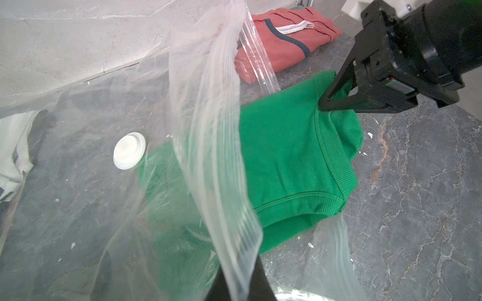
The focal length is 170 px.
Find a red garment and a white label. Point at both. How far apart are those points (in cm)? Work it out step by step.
Red garment: pixel (285, 52), depth ≈ 35.3 cm
White label: pixel (287, 29), depth ≈ 39.9 cm
Gap in the image plane ≈ 7.7 cm
Depth gap = 39.9 - 35.3 = 4.6 cm
Straight-line distance = √(gap in the image plane² + depth gap²) = √(7.7² + 4.6²) = 9.0 cm
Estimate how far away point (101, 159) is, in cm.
25.9
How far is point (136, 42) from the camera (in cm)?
38.1
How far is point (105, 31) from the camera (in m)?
0.340
